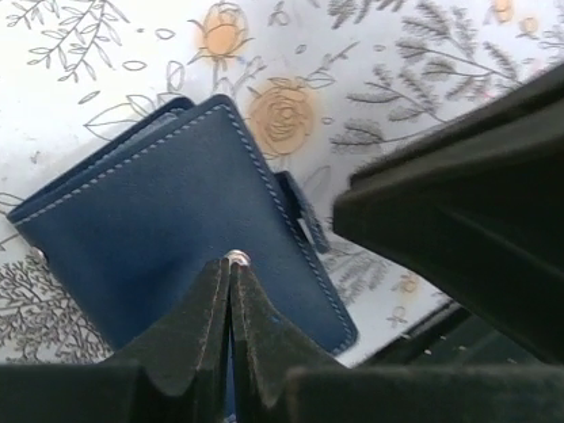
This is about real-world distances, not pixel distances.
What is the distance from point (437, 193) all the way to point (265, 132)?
0.088 metres

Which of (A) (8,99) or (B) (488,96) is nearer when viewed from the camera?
(A) (8,99)

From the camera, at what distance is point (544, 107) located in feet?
0.422

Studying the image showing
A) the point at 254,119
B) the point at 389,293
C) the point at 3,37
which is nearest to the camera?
the point at 3,37

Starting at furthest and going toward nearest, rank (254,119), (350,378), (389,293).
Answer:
(389,293), (254,119), (350,378)

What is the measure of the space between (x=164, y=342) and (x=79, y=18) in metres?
0.127

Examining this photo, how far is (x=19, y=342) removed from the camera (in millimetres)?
175

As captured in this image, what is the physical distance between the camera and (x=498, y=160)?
0.379 feet

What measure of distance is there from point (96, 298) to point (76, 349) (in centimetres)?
2.8

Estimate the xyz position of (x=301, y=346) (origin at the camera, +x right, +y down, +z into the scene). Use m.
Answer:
(0.003, 0.022, 0.087)

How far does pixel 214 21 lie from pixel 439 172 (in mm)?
103

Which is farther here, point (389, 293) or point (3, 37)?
point (389, 293)

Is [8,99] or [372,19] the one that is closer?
[8,99]

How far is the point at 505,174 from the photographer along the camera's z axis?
0.118 meters

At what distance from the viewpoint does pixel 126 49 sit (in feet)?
0.577

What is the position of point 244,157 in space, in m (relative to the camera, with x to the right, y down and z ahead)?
(-0.012, -0.018, 0.175)

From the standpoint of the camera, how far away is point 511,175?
118mm

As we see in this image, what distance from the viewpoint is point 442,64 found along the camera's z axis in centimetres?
23.5

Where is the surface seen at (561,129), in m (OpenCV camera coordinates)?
(0.053, -0.015, 0.104)

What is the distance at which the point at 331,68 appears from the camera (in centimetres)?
21.2

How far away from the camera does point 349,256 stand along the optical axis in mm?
229

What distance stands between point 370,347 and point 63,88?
168 mm

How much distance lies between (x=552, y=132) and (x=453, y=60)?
143mm
